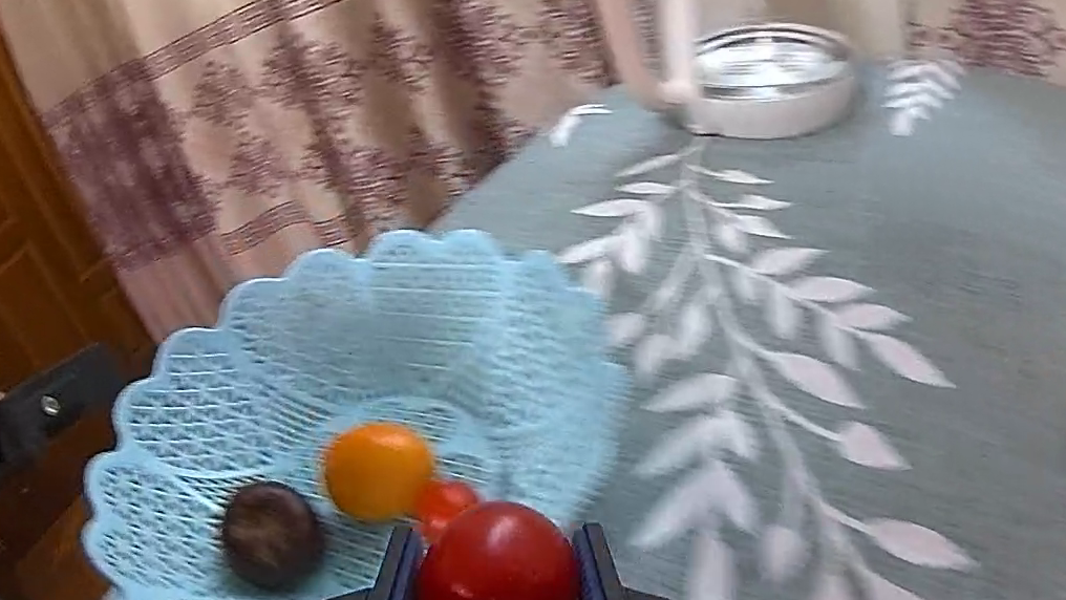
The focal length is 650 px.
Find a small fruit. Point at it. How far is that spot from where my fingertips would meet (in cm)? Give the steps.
Where the fingertips would meet: at (503, 556), depth: about 12.9 cm
Small fruit: at (377, 466), depth: about 22.7 cm
Ahead = object depth - fingertip depth = 22.7 - 12.9 = 9.8 cm
Right of the fingertips: about -4.4 cm
Down from the fingertips: about -0.5 cm
Distance = sqrt(ahead^2 + right^2 + down^2) = sqrt(9.8^2 + (-4.4)^2 + (-0.5)^2) = 10.8 cm
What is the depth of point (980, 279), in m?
0.24
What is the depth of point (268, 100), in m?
0.92
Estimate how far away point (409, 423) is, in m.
0.29
